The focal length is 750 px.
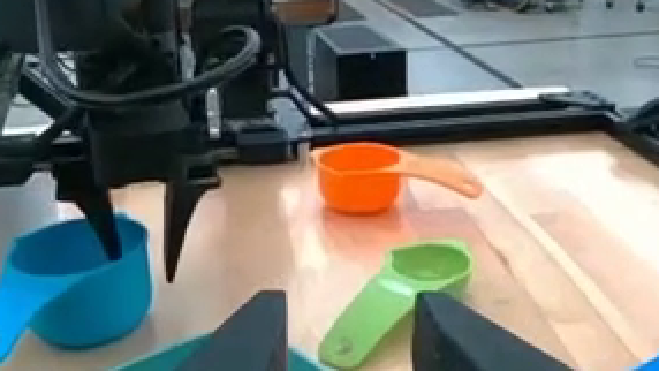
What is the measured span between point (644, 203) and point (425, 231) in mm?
179

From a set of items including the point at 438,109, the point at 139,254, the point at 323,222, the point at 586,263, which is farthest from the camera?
the point at 438,109

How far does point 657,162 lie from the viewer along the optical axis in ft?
2.234

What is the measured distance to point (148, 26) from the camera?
1.267 feet

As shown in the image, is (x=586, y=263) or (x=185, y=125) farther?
(x=586, y=263)

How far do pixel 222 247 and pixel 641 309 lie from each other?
28.9 cm

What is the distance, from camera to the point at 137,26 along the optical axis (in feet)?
1.251

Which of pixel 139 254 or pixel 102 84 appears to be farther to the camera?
pixel 139 254

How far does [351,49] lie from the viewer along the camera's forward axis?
262.4 cm

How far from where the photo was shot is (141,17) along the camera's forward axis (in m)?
0.381

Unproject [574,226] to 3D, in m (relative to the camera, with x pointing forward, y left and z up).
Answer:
(0.565, -0.182, -0.031)

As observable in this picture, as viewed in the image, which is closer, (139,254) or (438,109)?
(139,254)

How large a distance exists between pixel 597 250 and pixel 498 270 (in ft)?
0.259

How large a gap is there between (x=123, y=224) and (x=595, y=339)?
0.941ft

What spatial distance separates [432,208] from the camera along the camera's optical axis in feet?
1.999

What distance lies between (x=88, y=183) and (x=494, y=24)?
5.142 metres

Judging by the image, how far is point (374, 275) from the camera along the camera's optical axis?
0.460 metres

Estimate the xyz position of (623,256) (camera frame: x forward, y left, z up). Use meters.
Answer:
(0.518, -0.200, -0.049)

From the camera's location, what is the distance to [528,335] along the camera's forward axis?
0.428 meters

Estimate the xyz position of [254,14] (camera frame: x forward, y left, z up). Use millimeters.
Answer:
(696, 71, 158)

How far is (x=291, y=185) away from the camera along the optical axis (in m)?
0.671

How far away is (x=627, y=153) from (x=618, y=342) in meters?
0.335

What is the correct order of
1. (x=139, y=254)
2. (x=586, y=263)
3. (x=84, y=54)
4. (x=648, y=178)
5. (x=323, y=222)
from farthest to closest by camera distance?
(x=648, y=178) > (x=323, y=222) > (x=586, y=263) > (x=139, y=254) > (x=84, y=54)
